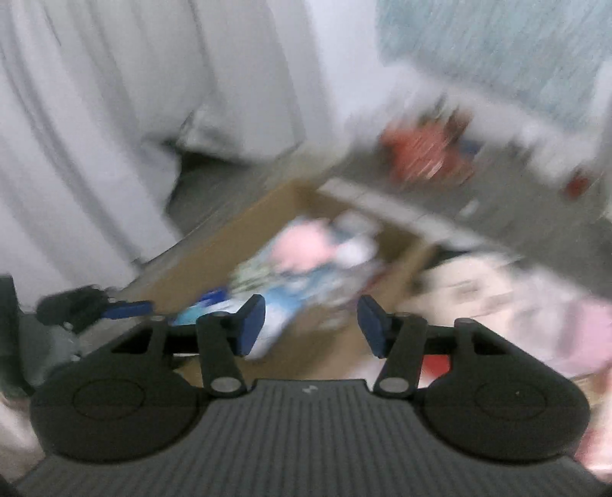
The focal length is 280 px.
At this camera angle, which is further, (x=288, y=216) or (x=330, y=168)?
(x=330, y=168)

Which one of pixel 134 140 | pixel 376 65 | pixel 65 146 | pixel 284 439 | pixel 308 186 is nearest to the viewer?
pixel 284 439

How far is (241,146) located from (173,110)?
415 millimetres

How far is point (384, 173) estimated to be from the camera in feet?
4.130

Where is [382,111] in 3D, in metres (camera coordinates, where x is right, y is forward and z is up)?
(0.385, 1.311, 0.645)

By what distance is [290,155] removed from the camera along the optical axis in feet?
5.085

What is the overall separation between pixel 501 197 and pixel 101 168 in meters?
1.623

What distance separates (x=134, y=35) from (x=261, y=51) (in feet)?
2.061

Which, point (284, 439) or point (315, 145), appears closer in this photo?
point (284, 439)

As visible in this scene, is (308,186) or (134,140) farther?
(134,140)

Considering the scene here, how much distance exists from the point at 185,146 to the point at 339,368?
4.677 feet

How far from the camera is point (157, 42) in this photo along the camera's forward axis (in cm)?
94.3

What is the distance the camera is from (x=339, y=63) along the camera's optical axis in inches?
46.43

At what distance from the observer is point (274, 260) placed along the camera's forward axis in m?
0.497

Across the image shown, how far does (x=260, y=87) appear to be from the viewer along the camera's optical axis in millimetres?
1293

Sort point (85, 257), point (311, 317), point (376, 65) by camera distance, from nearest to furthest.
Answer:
point (311, 317) < point (85, 257) < point (376, 65)

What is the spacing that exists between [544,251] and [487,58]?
978mm

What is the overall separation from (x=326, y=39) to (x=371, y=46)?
347 mm

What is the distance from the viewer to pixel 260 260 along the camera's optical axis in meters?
0.516

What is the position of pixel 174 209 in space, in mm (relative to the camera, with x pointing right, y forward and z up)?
(-721, 1474, 170)

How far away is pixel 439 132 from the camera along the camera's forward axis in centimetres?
115.6

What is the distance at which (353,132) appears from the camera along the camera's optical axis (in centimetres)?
144.0

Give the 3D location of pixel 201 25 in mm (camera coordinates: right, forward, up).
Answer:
(-471, 967, 969)
